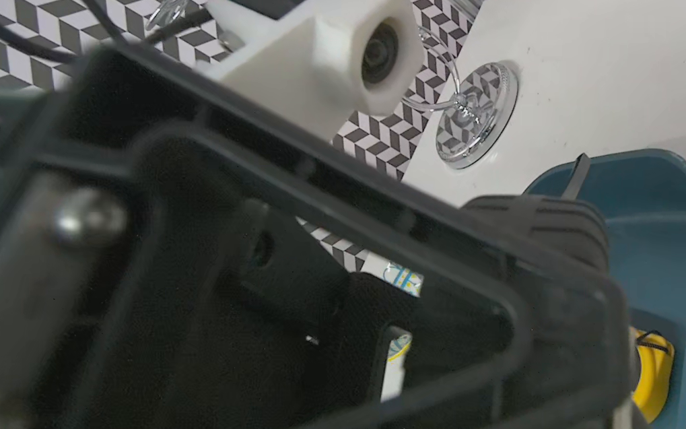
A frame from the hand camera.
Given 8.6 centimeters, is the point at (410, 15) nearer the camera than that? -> no
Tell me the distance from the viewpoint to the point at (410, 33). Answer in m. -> I'd estimate 0.134 meters.
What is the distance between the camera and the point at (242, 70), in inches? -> Estimated at 4.7 inches.
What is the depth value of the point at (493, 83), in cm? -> Close to 53.2 centimeters.
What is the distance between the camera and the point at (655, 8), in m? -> 0.345 meters or so.
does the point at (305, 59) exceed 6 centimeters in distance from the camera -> yes
